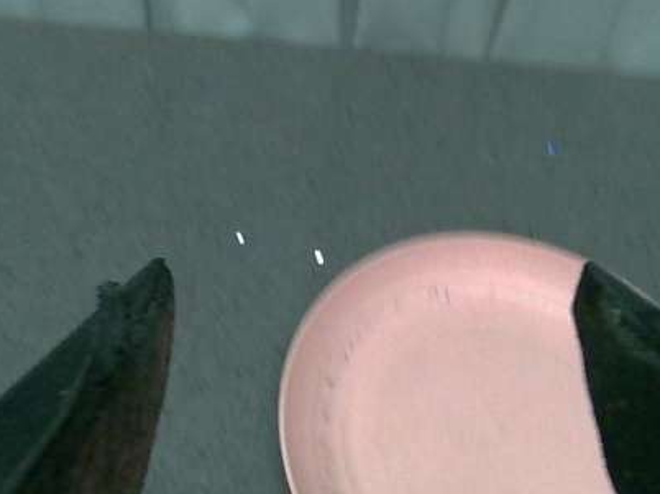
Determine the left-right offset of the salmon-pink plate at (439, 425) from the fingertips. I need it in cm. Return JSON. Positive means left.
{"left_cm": -5.9}
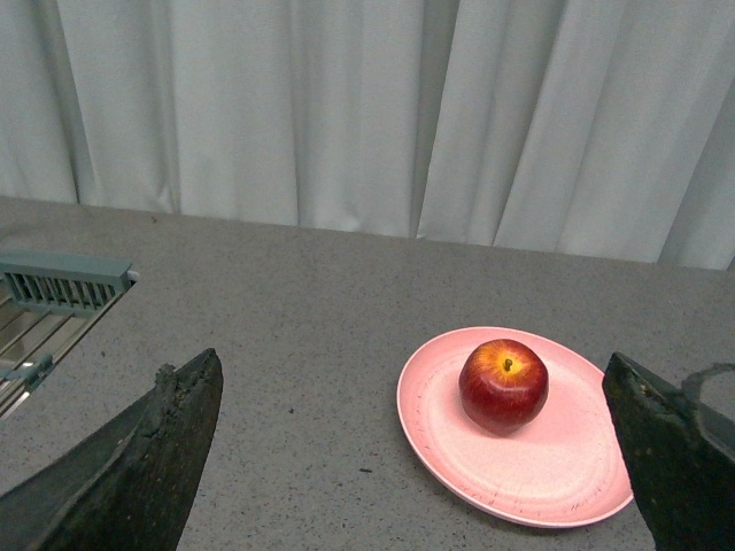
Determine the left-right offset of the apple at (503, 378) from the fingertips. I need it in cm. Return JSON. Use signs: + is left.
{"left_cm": -10.9}
